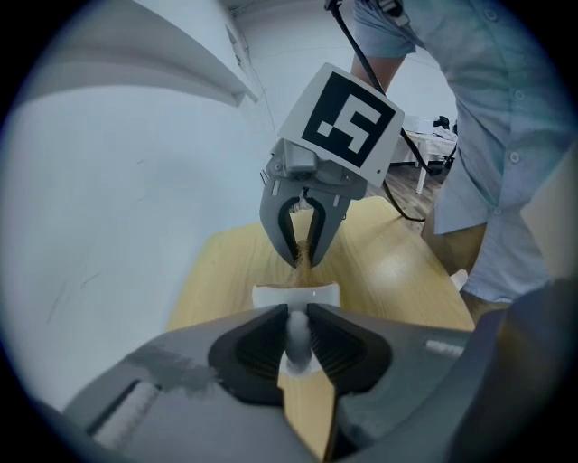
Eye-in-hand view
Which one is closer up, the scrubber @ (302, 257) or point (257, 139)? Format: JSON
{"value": "scrubber @ (302, 257)"}
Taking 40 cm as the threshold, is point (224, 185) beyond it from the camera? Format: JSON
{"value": true}
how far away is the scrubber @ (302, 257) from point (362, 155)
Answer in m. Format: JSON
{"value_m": 0.124}
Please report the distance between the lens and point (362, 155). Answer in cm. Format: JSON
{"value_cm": 8.9}
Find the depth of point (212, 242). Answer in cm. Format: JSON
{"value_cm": 43.0}
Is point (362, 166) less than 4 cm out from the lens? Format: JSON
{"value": false}
